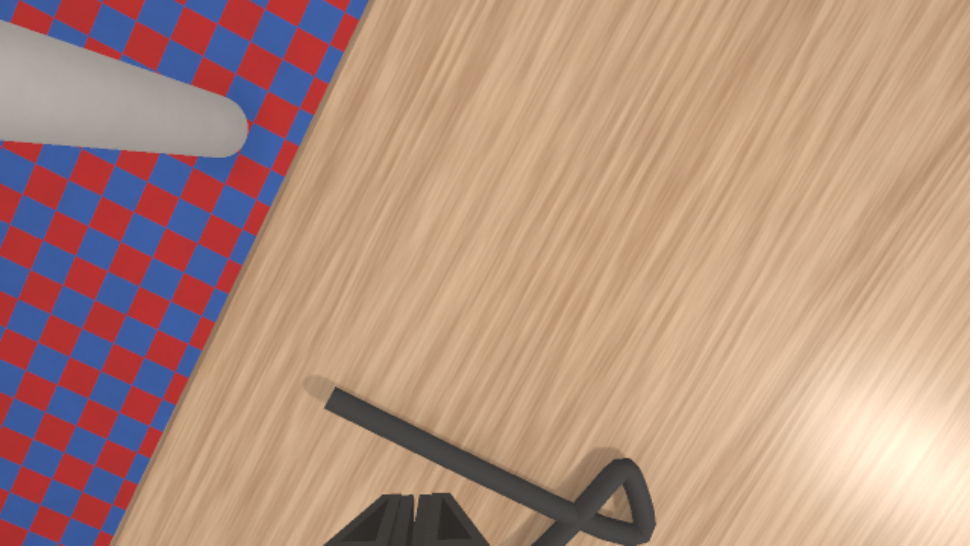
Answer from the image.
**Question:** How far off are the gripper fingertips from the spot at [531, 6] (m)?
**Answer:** 0.119 meters

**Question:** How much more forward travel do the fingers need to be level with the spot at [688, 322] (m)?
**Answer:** 0.060 meters

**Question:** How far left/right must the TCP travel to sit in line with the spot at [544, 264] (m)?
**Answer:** 0.029 meters right

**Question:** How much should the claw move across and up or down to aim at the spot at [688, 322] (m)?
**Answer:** 0.069 meters right; 0.018 meters up

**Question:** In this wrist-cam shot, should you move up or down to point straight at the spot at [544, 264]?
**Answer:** up

